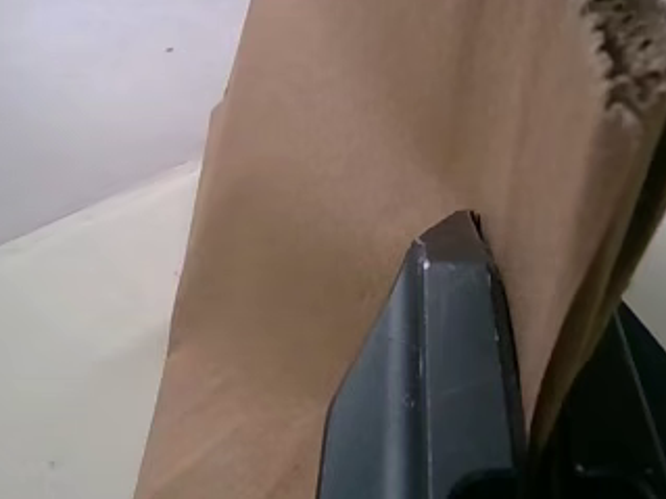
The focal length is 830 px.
Prompt: How much further from the camera does the spot at pixel (124, 155) appear to be than the spot at pixel (172, 366)? Report lengths in centimeters.
Response: 8.5 centimetres.

Prompt: need distance the spot at pixel (172, 366) to the spot at pixel (520, 82)
Report lengths in centimeters.
Response: 11.3 centimetres.

Prompt: Compared with the spot at pixel (433, 234), is the spot at pixel (46, 274) closer to the camera? Return a boolean.
Response: False

